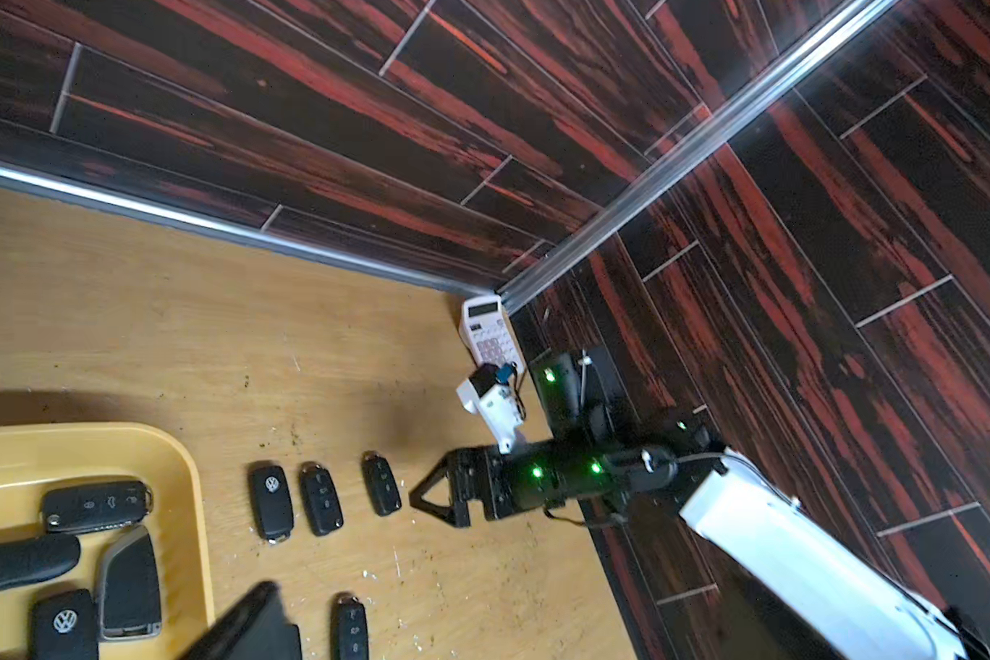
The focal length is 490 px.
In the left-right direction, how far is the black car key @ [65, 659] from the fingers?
Maybe 287 mm left.
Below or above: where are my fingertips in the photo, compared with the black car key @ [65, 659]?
In the photo, the fingertips are above the black car key @ [65, 659].
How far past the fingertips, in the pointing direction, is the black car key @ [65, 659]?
133 mm from the fingertips.
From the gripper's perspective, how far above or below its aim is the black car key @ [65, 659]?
Jog 245 mm down.
